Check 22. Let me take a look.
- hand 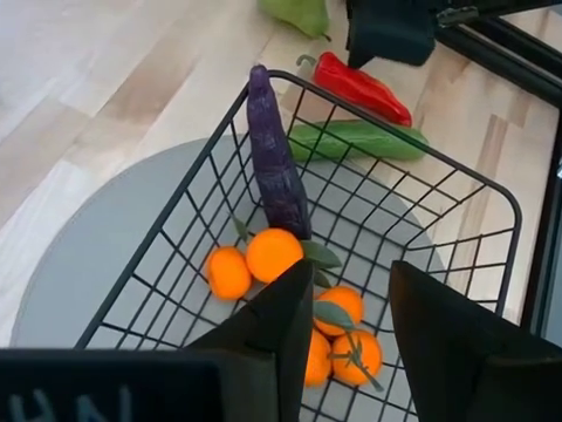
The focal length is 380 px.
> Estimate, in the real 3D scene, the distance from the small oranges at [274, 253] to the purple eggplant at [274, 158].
Around 7.5 centimeters.
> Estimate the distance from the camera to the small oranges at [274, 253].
Around 30.6 centimeters.
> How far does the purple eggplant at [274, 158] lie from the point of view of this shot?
Around 30.0 centimeters.
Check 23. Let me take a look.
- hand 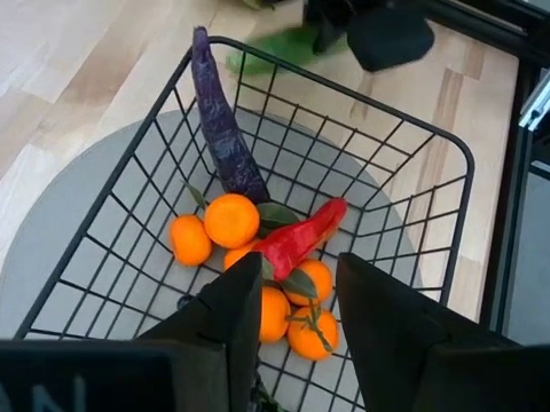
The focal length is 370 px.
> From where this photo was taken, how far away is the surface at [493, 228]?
Around 42.7 centimeters.
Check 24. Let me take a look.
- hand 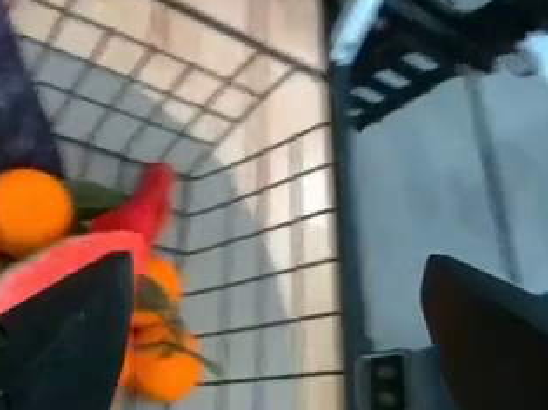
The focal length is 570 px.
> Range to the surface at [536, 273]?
Around 228.5 centimeters.
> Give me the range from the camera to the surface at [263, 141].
Around 49.5 centimeters.
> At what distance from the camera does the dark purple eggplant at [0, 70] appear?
Around 26.4 centimeters.
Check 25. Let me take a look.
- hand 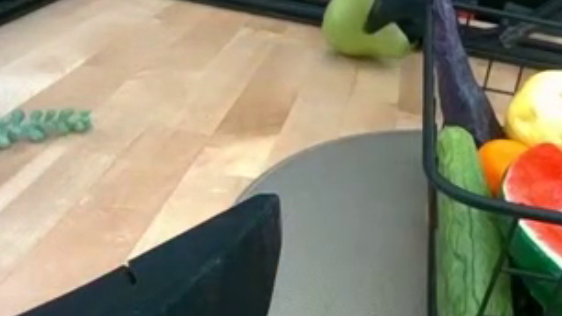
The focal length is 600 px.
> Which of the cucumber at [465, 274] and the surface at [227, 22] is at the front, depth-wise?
The cucumber at [465, 274].
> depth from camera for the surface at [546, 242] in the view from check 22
Around 41.9 centimeters.
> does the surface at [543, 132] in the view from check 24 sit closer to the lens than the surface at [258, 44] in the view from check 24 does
No.
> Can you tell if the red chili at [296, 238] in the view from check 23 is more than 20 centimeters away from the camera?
Yes.
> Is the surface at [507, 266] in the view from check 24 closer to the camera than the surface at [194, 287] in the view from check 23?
No.
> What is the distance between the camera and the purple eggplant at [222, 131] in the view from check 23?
Around 30.2 centimeters.
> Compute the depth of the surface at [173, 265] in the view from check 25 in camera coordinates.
Around 8.0 centimeters.
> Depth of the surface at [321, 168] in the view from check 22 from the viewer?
Around 40.7 centimeters.
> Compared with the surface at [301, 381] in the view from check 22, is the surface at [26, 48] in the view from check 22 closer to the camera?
No.
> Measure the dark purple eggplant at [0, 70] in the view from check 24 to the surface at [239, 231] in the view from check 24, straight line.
Around 22.2 centimeters.
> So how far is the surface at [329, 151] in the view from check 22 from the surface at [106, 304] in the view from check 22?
Around 25.4 centimeters.
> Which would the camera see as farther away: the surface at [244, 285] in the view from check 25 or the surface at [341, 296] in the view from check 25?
The surface at [341, 296] in the view from check 25.
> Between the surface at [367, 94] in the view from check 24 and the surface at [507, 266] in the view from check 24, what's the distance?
Around 160.9 centimeters.
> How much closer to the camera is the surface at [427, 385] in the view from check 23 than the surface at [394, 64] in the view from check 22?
41.5 centimeters.
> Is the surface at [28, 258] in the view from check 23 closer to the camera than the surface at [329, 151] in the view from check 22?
Yes.
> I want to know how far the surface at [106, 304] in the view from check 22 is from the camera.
Around 21.0 centimeters.
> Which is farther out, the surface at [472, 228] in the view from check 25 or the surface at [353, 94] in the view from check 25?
The surface at [353, 94] in the view from check 25.
